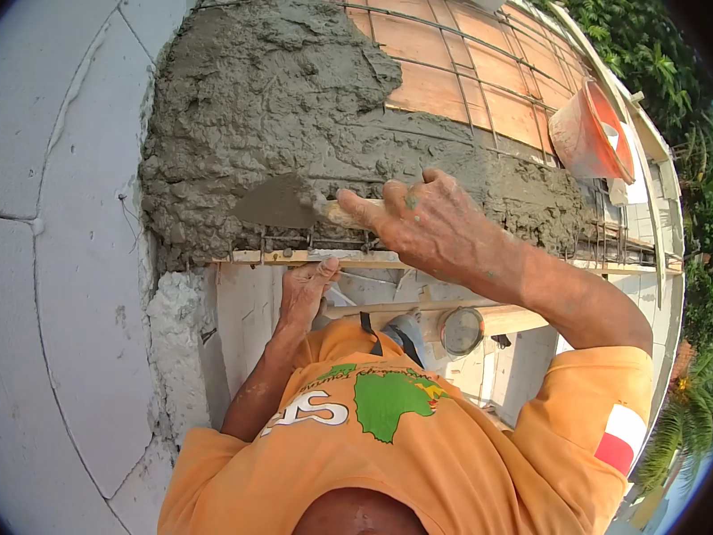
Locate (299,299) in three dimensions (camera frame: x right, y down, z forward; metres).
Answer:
(-0.079, 0.044, 0.369)

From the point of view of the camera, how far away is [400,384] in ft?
0.885

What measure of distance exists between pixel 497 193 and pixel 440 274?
0.296 metres

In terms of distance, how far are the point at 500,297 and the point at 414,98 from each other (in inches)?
14.86

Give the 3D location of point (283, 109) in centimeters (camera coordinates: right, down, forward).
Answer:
(-10.3, -23.4, 34.4)

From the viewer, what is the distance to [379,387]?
0.881 ft

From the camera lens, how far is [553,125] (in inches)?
17.22

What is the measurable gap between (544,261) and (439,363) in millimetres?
3933

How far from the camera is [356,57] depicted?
1.189ft

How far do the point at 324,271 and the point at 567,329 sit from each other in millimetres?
308

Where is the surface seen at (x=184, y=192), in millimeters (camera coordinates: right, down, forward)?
(-242, -108, 322)

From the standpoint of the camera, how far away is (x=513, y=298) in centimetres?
19.1

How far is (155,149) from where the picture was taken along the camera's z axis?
0.995 ft

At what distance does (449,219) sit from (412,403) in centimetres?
17.2

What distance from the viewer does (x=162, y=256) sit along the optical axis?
1.121ft

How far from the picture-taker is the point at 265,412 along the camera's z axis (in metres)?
0.338

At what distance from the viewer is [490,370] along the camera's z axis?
3906 mm
